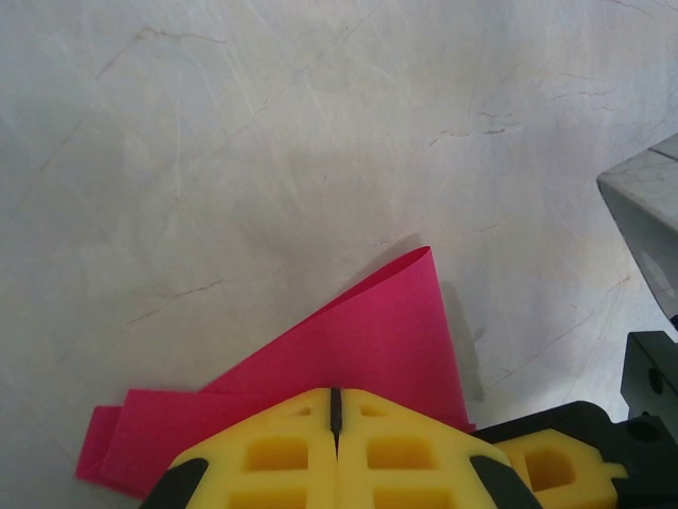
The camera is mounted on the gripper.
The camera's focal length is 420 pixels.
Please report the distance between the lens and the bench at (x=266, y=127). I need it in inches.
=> Depth: 3.0in.
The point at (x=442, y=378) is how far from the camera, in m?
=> 0.114m, roughly.
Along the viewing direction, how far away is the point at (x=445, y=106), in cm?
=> Approximately 10.3cm.
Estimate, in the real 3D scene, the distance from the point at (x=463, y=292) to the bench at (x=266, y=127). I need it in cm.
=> Roughly 7.3cm in a straight line.
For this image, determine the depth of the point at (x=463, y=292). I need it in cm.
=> Estimated at 11.9cm.
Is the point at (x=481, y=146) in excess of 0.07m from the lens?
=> yep
